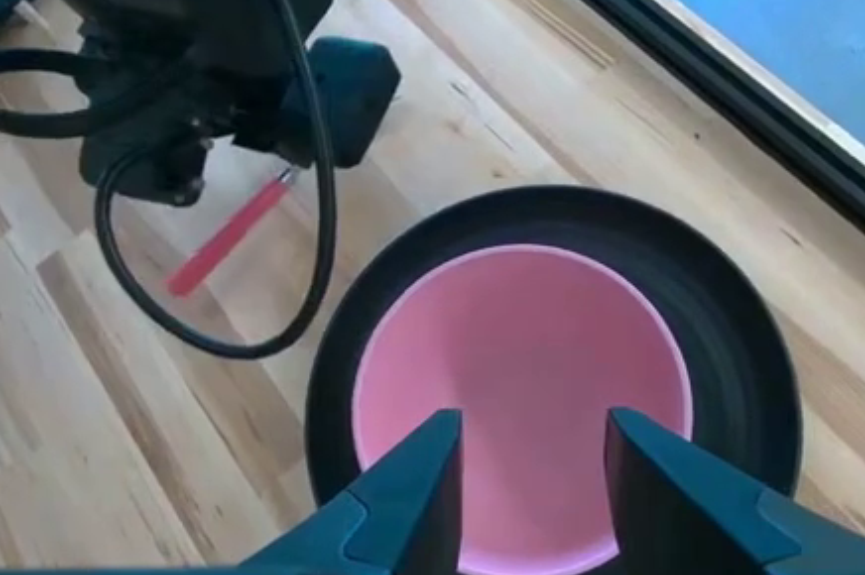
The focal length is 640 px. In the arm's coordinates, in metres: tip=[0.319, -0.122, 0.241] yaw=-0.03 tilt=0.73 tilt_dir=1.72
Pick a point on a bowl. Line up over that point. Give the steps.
Bowl: pixel (516, 395)
Where the gripper would land: (572, 519)
Offset right in the image ~ -0.027 m
Offset up in the image ~ 0.065 m
Image right, in the arm's axes = (cos(yaw), sin(yaw)) = (cos(-0.03), sin(-0.03)) = (1.000, -0.030)
Image up, in the arm's axes = (-sin(yaw), cos(yaw)) = (0.030, 1.000)
Move = offset right * image right + offset up * image up = -0.027 * (1.000, -0.030) + 0.065 * (0.030, 1.000) = (-0.025, 0.066) m
Goal = tip + move = (0.319, -0.122) + (-0.025, 0.066) = (0.294, -0.056) m
Length of the move = sqrt((-0.025)**2 + 0.066**2) = 0.071 m
Lined up to begin with (within 0.02 m)? 0.071 >= 0.02, so no
